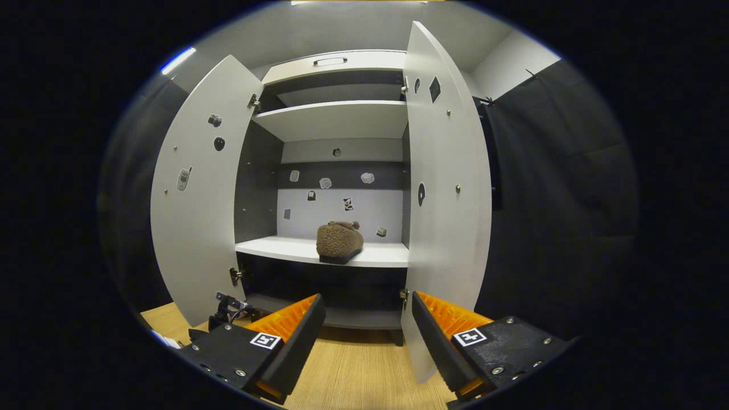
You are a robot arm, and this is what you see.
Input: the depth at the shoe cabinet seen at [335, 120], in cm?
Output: Looks like 52.9 cm.
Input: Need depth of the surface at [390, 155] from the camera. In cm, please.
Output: Estimated at 68.7 cm.
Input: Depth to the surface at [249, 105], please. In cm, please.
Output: Close to 38.6 cm.
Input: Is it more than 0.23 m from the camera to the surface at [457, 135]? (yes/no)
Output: No
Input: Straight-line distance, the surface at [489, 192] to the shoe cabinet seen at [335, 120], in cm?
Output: I get 55.1 cm.
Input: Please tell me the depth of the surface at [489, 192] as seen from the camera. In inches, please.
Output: Its depth is about 5.0 in.
